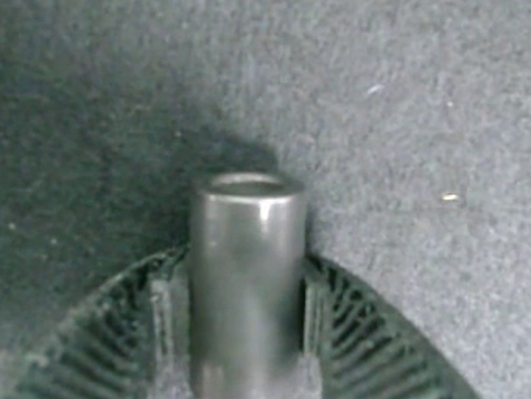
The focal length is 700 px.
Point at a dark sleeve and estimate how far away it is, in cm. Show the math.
Location: (248, 289)
Endpoints: (189, 292), (302, 292)
Span in pixels = 302 - 189 = 113 px
True span ~ 1.9 cm
Depth = focal length * true span / span in pixels = 700 * 1.9 / 113 = 11.8 cm
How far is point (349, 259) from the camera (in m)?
0.127
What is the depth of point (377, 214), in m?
0.126
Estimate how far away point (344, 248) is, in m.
0.127
